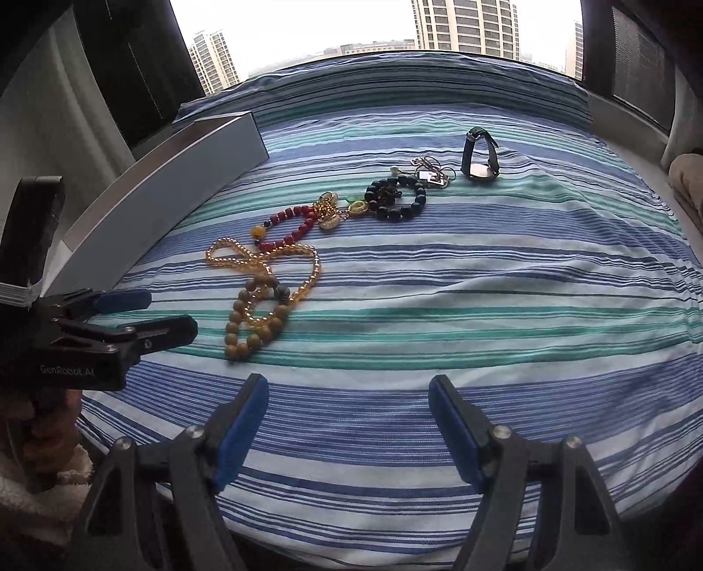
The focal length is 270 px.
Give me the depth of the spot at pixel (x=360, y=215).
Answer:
0.280 m.
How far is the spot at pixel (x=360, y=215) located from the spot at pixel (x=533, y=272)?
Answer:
0.184 m.
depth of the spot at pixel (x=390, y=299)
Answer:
0.213 m.
